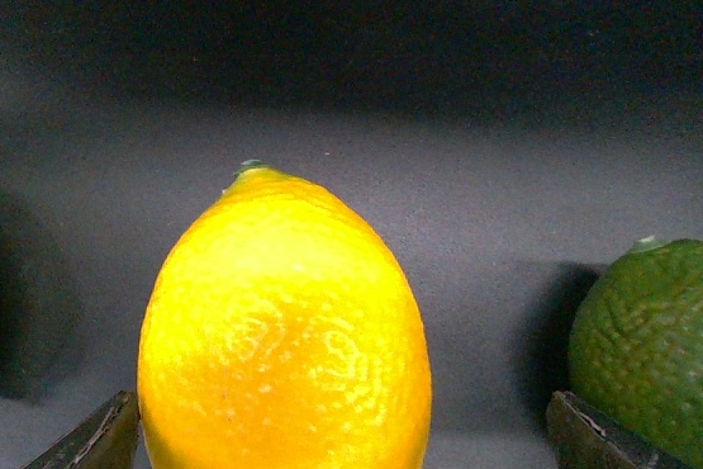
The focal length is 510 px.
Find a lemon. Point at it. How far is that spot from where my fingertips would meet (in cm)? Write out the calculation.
Where the fingertips would meet: at (338, 411), depth ≈ 10.0 cm
Lemon: at (285, 379), depth ≈ 8.5 cm
Ahead = object depth - fingertip depth = 8.5 - 10.0 = -1.5 cm
Right of the fingertips ≈ -1.0 cm
Down from the fingertips ≈ -0.9 cm
Total distance = sqrt(ahead^2 + right^2 + down^2) = sqrt((-1.5)^2 + (-1.0)^2 + (-0.9)^2) = 2.0 cm
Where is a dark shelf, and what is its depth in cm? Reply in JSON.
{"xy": [489, 165], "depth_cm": 14.7}
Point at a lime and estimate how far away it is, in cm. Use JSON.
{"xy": [647, 342], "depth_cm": 10.9}
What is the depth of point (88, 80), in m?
0.149
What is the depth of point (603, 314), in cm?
12.0
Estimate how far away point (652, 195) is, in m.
0.144
